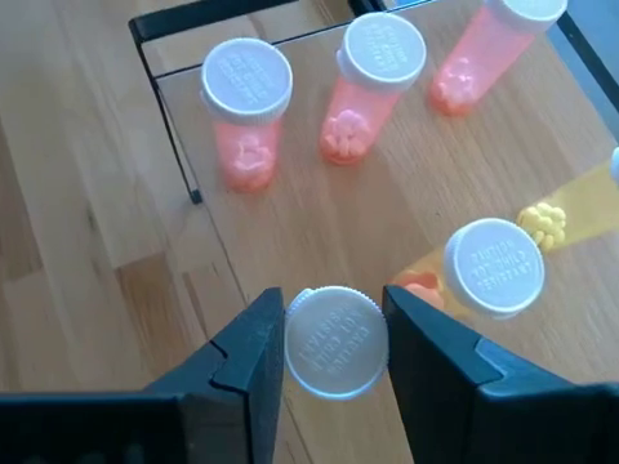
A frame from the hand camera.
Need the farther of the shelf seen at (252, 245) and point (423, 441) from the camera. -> the shelf seen at (252, 245)
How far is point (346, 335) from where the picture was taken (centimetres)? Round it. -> 10 cm
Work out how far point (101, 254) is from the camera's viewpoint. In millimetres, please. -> 306 mm
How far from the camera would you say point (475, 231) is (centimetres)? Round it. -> 12 cm
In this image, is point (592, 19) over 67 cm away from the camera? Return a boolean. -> true
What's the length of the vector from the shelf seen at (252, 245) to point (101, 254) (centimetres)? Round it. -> 19 cm
